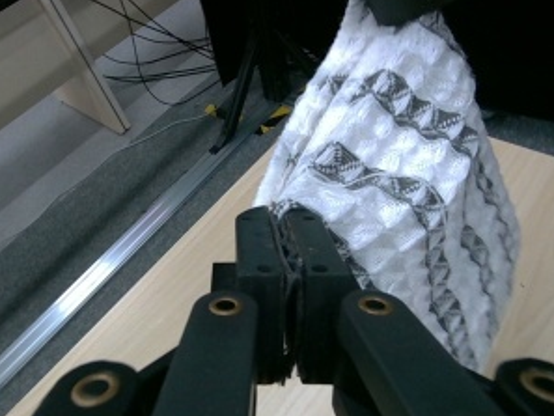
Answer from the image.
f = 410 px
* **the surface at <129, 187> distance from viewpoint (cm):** 144.4
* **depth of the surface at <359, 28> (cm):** 14.4
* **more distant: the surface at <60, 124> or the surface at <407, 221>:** surface at <60, 124>
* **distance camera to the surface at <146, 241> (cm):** 128.0
